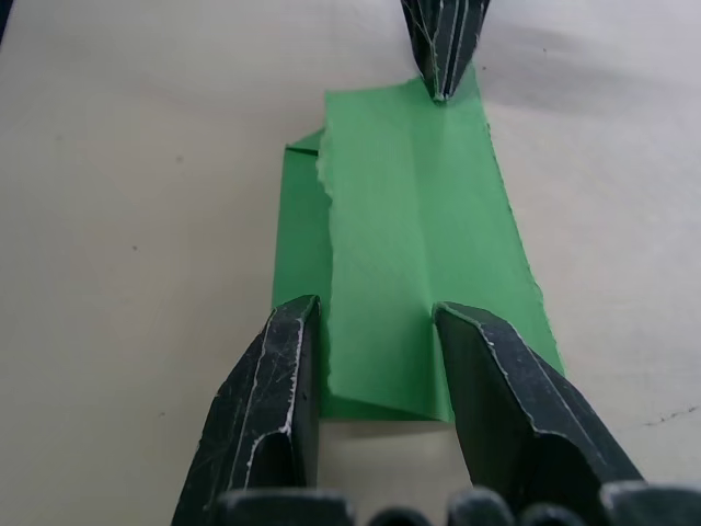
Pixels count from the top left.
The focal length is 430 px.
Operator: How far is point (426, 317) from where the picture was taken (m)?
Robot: Depth: 0.102 meters.
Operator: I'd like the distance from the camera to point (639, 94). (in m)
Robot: About 0.194 meters from the camera.
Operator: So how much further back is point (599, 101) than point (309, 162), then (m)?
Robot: Close to 0.049 meters.
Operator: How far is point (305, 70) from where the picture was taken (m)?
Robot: The camera is 0.161 meters from point (305, 70).
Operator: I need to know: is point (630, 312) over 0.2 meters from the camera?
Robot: No
